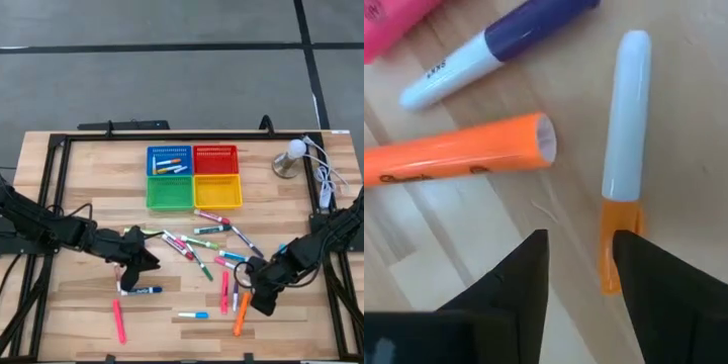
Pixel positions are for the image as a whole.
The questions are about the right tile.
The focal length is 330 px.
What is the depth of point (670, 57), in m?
0.087
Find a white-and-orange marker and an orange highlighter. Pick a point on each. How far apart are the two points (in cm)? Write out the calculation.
White-and-orange marker: pixel (623, 187), depth ≈ 9.7 cm
Orange highlighter: pixel (434, 166), depth ≈ 11.3 cm
Difference across the image ≈ 6.2 cm
Depth difference = 11.3 − 9.7 = 1.6 cm
Total distance = √(difference across the image² + depth difference²) = √(6.2² + 1.6²) = 6.4 cm
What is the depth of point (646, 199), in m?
0.099
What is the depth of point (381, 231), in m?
0.139
